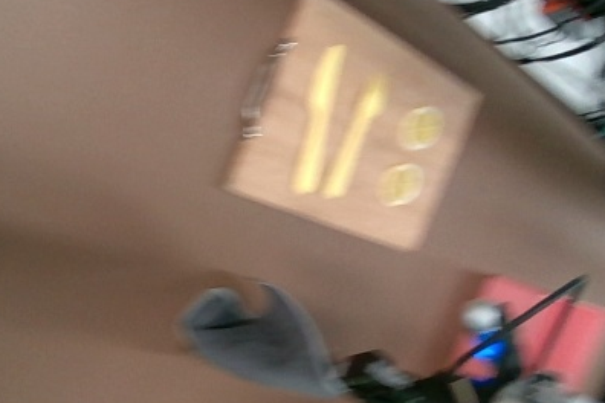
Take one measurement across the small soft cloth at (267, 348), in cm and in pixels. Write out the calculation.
True size ≈ 10.6 cm
Edge pixels: (253, 380), (290, 298)
Size in the image = √((290 − 253)² + (380 − 298)²) = 90 px
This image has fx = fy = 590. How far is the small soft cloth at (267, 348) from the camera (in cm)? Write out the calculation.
Depth = focal length × true size / size in the image = 590 × 10.6 / 90 = 69.5 cm
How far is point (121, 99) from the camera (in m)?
0.583
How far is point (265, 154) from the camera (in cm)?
67.7
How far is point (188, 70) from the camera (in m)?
0.611
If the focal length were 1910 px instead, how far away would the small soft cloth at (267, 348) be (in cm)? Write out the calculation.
Depth = focal length × true size / size in the image = 1910 × 10.6 / 90 = 225.0 cm
